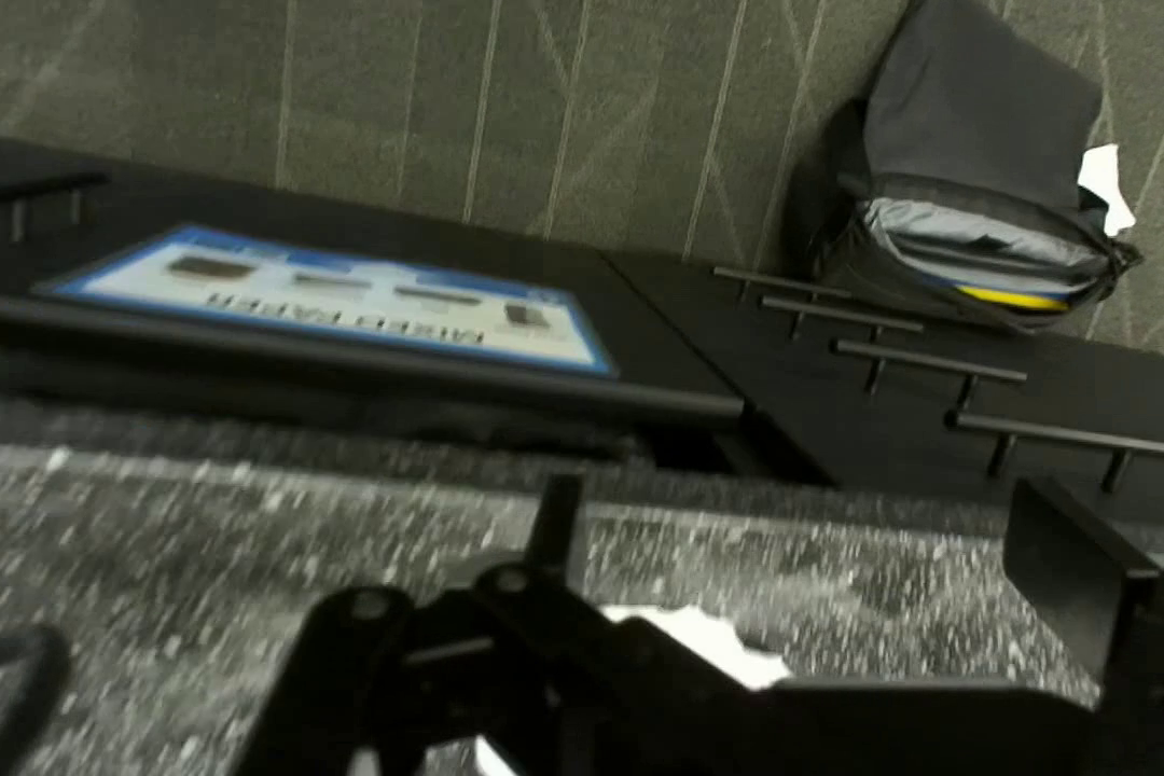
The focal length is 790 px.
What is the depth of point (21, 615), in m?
0.23
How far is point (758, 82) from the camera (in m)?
1.04
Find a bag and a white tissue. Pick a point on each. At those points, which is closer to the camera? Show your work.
Bag: pixel (945, 222), depth ~ 96.3 cm
White tissue: pixel (1099, 176), depth ~ 118.5 cm
Depths: 96.3 < 118.5
Closer: bag
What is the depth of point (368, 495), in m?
0.24
